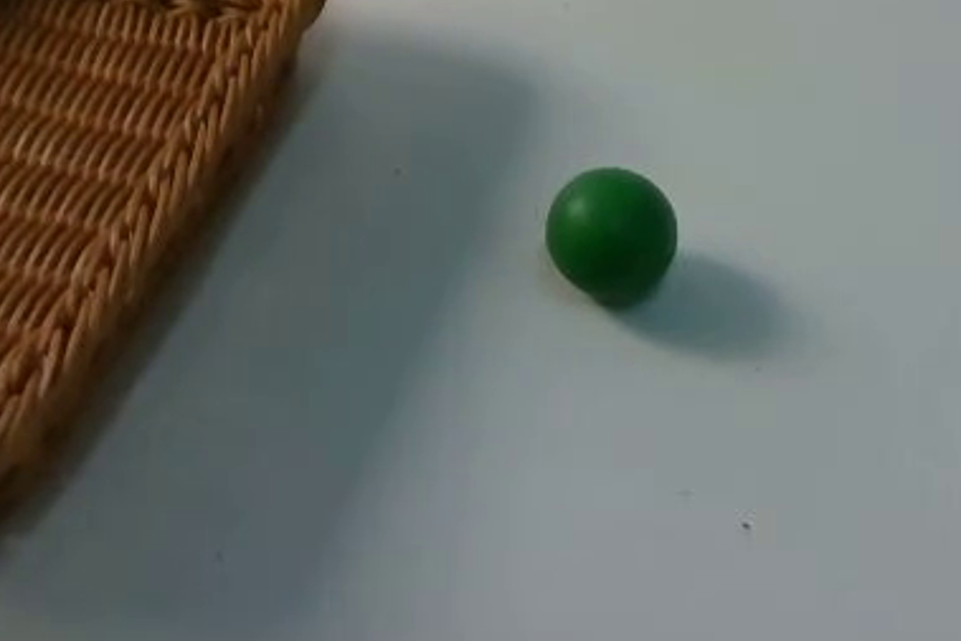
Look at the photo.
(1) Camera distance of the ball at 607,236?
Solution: 48.6 cm
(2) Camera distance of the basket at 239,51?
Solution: 51.5 cm
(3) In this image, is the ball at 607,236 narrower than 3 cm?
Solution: no
